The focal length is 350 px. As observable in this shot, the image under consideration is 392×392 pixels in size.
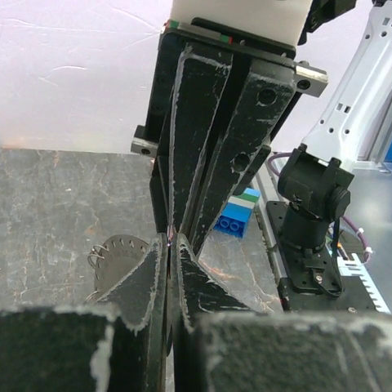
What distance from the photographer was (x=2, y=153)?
2.299 feet

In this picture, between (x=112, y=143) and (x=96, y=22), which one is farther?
(x=112, y=143)

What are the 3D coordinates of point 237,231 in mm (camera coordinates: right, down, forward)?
(63, 55, 553)

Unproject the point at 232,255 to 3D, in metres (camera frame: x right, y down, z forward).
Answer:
(0.051, 0.087, 0.515)

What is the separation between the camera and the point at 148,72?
698mm

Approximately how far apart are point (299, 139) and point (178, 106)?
0.69 m

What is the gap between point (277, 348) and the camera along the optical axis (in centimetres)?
3.2

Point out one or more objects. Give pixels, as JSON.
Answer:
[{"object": "toothed grey keyring", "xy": [121, 247]}]

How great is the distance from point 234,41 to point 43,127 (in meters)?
0.69

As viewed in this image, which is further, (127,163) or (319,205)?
(127,163)

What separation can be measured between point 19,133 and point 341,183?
0.66 m

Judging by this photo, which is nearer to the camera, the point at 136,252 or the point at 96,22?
the point at 136,252

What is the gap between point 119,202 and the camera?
0.60 m

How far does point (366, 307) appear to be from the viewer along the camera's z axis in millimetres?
457

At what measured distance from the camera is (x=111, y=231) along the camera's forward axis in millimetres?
533

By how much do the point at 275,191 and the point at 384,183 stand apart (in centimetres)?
23.6

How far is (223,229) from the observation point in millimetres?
558

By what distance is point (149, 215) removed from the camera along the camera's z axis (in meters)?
0.58
